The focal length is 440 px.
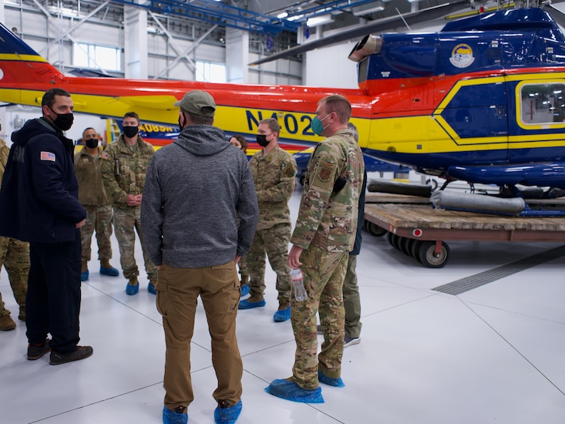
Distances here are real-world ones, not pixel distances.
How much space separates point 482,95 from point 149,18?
17.4m

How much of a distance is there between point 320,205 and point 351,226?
0.26 meters

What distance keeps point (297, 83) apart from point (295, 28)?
4.87 meters

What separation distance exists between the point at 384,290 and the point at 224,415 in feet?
9.21

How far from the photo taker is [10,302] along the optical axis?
4082 millimetres

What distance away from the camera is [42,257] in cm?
282

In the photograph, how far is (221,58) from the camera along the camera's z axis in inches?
864

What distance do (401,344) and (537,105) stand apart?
432 cm

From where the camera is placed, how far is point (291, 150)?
13653 mm

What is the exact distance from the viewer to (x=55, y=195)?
266 cm

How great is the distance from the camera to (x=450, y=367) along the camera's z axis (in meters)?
3.07

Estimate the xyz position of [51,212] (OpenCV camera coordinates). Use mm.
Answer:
(-1445, 2, 2726)

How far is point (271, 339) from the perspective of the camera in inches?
135

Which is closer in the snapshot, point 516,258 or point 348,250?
point 348,250

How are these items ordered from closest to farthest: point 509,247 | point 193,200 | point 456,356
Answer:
point 193,200 → point 456,356 → point 509,247

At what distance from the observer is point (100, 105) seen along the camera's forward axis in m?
5.81

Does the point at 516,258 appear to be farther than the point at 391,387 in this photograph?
Yes

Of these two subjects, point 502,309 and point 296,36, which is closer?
point 502,309

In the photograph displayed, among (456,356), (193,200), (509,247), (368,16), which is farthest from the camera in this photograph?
(368,16)

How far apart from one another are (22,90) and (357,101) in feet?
15.0

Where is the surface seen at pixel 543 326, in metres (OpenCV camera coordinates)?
(2.21, 0.97, 3.82)

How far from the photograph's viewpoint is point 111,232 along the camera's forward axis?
5.14 m

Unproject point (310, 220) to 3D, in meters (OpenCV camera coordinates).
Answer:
(0.15, 0.05, 2.44)
